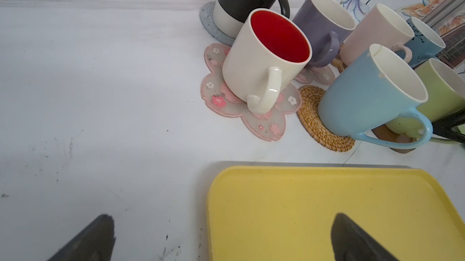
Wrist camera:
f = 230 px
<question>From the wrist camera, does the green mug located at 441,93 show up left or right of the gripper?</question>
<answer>right</answer>
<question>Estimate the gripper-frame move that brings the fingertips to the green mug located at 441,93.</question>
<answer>0.305 m to the right / 0.044 m down / 0.217 m forward</answer>
